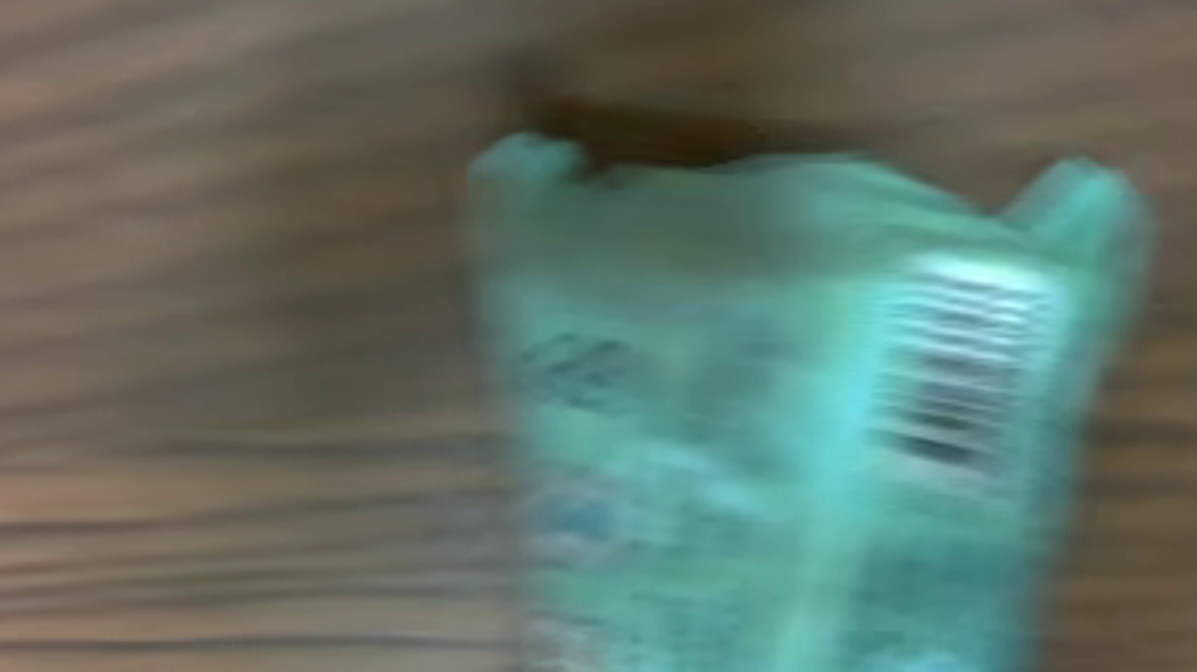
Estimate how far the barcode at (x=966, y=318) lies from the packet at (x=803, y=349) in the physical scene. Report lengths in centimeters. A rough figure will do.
Just about 2 cm.
